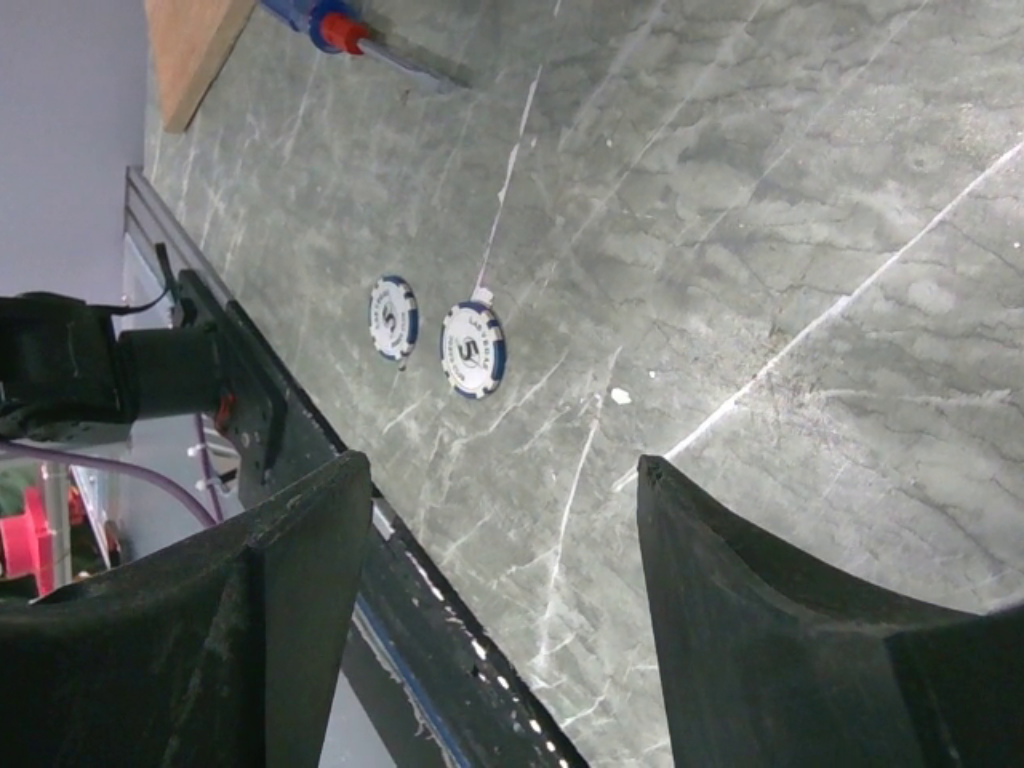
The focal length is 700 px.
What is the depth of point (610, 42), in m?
0.219
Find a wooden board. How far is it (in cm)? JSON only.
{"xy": [197, 40], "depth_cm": 46.0}
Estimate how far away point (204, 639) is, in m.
0.073
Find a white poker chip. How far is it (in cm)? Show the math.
Pixel: (471, 335)
Opposite edges: (472, 301), (472, 397)
Apparent span = 397 - 301 = 96 px
True span ≈ 3.9 cm
Depth = focal length × true span / apparent span = 700 × 3.9 / 96 = 28.4 cm
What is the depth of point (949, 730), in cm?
4.4
